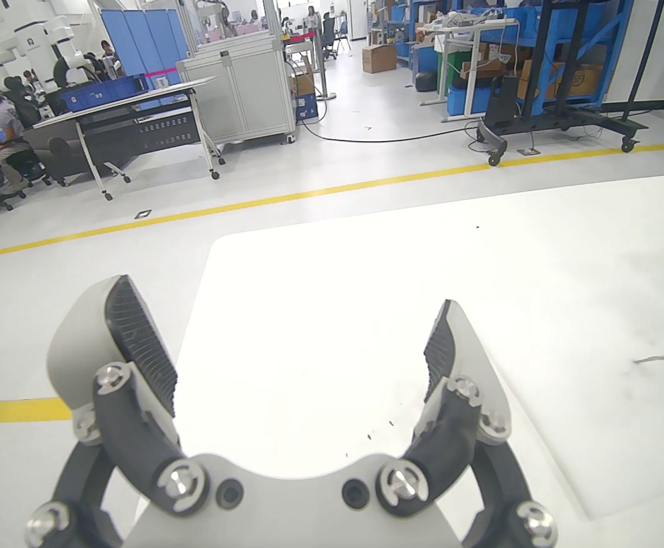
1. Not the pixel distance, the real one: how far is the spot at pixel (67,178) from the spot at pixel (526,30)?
440 centimeters
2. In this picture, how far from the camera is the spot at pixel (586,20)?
221 centimeters
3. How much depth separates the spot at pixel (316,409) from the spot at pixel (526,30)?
204 centimeters
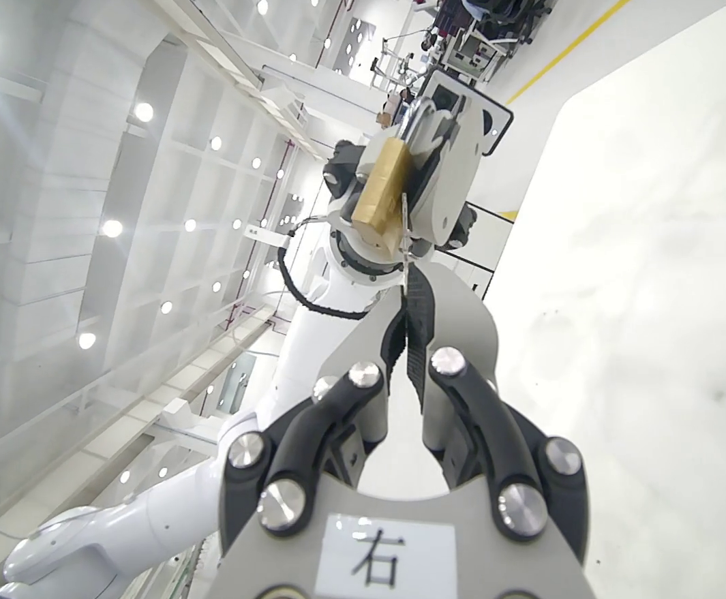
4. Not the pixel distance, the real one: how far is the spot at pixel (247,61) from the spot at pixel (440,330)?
522 centimeters
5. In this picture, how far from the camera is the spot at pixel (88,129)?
279 centimeters
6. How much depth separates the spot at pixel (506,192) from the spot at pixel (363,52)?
305 centimeters
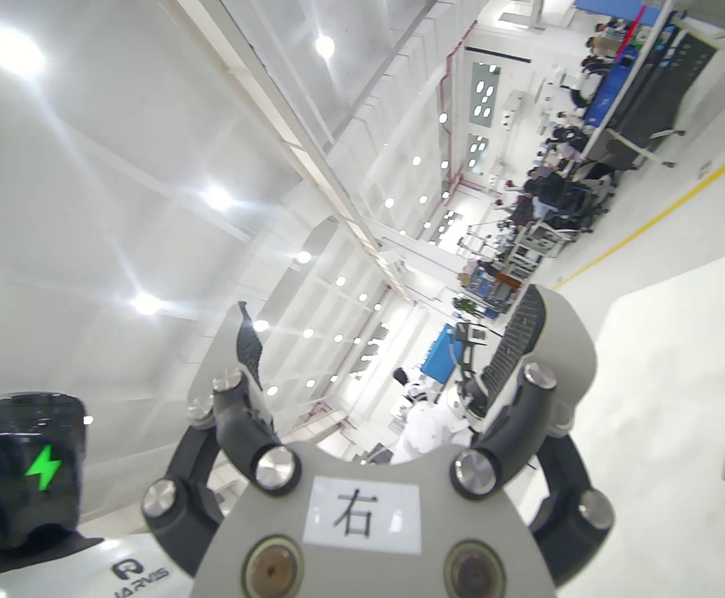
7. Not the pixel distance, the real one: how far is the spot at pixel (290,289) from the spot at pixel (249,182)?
169 centimeters
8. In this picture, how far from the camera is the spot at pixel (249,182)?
348 centimeters
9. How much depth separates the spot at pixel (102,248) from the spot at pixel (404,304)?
439 centimeters
